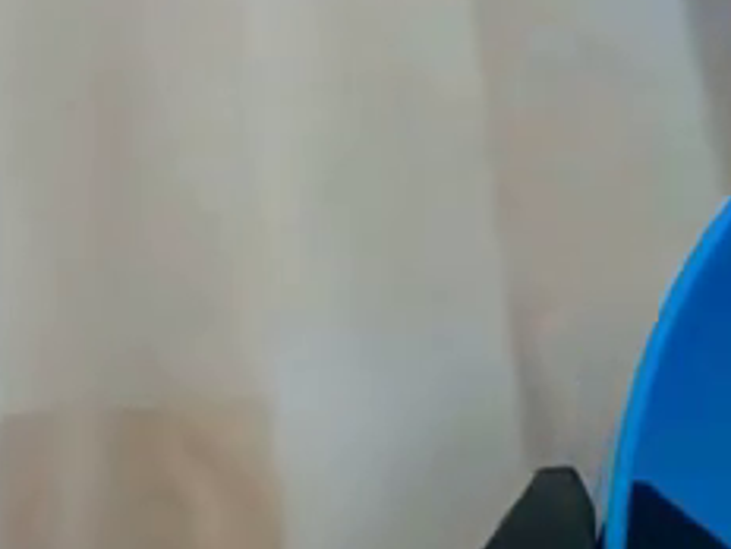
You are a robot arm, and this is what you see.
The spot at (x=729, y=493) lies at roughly 4.8 inches from the camera.
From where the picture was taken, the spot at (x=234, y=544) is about 6.6 inches away.
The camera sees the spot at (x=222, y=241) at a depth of 7.1 inches.
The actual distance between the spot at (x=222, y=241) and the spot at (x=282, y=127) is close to 0.9 inches.
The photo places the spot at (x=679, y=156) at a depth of 7.7 inches.
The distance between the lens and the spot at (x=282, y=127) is 7.3 inches.
